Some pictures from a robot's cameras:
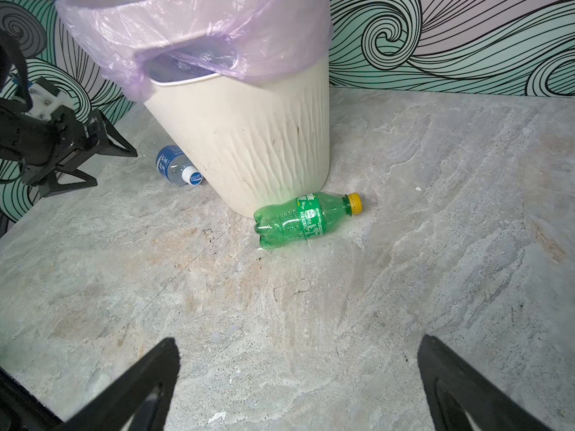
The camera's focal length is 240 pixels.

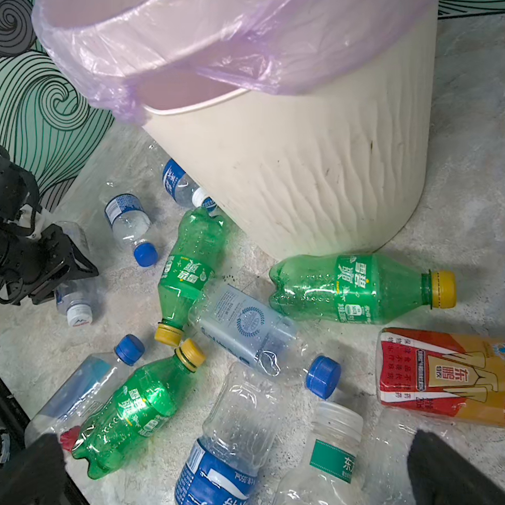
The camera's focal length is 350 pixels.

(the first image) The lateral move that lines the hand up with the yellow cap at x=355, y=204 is 8.9 cm to the right.
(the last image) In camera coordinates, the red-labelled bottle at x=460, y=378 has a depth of 24.4 cm.
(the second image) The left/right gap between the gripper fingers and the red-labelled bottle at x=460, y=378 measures 16.0 cm to the right.
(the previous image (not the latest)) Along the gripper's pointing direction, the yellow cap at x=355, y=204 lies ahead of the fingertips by 26.0 cm.
